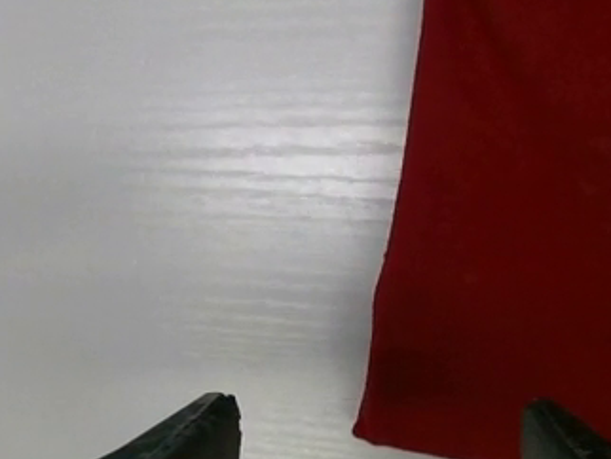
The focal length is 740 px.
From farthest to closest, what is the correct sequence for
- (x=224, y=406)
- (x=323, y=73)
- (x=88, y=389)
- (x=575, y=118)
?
(x=88, y=389)
(x=323, y=73)
(x=575, y=118)
(x=224, y=406)

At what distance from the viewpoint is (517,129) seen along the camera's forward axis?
0.645 ft

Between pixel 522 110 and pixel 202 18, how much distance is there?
0.094m

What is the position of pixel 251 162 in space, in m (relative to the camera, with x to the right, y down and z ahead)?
(-0.015, -0.019, 0.222)

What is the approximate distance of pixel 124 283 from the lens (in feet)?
0.761

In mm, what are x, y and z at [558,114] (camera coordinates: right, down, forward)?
(67, -30, 193)

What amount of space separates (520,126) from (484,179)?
0.017 metres

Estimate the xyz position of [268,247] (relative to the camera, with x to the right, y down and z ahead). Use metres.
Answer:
(-0.010, 0.006, 0.222)

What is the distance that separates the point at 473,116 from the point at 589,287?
5.6cm

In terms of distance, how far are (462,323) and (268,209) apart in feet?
0.213

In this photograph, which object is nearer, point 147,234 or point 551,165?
point 551,165

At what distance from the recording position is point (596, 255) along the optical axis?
19.2 centimetres

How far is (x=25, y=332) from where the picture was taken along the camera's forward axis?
0.240 m

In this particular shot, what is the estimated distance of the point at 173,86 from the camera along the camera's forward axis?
0.740 ft

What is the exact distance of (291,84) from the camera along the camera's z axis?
218 millimetres

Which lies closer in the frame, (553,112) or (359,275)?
(553,112)

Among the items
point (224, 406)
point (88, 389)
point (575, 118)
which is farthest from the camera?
point (88, 389)

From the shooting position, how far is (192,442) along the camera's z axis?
0.399 ft

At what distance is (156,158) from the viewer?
0.228m

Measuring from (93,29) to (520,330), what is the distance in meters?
0.148

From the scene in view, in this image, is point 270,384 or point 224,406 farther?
point 270,384

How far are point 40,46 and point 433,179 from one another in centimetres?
12.0

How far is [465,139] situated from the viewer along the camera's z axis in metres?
0.201
